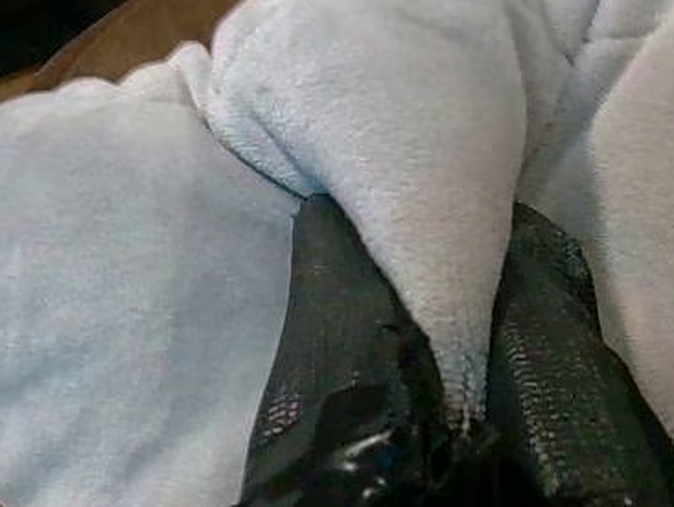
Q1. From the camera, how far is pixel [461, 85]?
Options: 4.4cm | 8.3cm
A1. 8.3cm

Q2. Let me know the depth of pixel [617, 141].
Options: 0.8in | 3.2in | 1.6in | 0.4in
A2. 3.2in

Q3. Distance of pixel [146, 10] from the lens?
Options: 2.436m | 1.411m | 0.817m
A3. 0.817m

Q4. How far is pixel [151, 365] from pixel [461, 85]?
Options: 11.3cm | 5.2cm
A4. 5.2cm

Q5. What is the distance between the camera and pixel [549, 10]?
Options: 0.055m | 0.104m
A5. 0.104m

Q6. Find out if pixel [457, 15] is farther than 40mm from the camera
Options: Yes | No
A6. Yes

